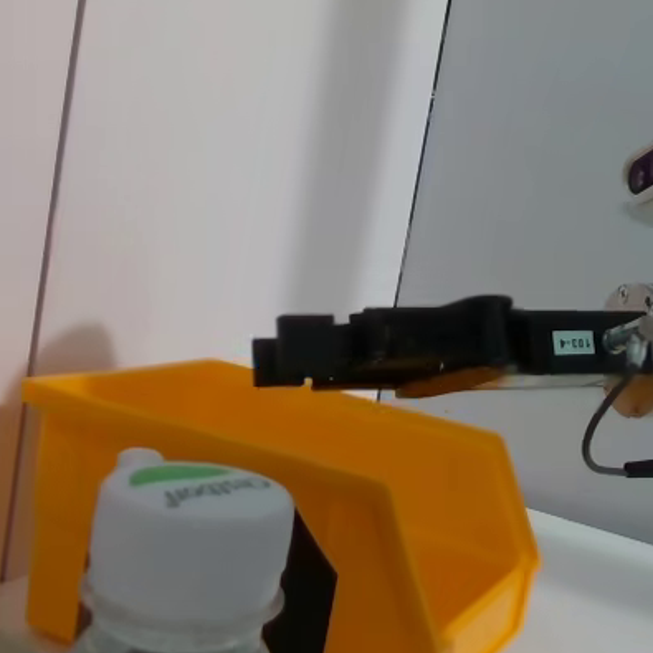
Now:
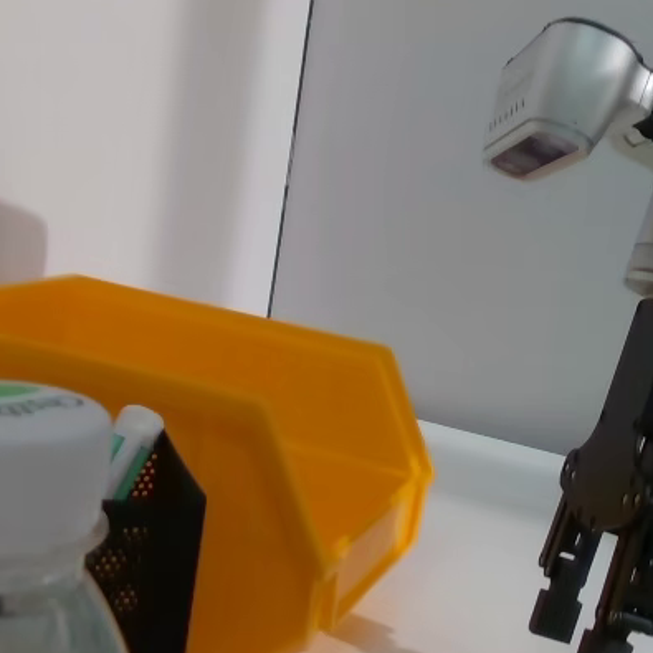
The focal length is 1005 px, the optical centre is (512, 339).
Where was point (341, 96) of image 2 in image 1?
[456, 191]
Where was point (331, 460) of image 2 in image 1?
[442, 543]
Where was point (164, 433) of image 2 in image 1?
[296, 510]
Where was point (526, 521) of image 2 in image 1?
[632, 615]
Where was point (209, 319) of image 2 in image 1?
[332, 402]
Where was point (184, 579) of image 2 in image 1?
out of view
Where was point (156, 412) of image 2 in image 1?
[287, 491]
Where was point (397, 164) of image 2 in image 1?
[507, 255]
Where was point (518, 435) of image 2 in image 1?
[619, 525]
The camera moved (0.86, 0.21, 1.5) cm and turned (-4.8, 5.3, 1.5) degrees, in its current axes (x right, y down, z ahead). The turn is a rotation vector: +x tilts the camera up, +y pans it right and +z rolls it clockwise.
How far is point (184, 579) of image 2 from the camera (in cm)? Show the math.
Match in image 1: out of view, so can't triangulate
Depth by eye ≈ 32.6 cm
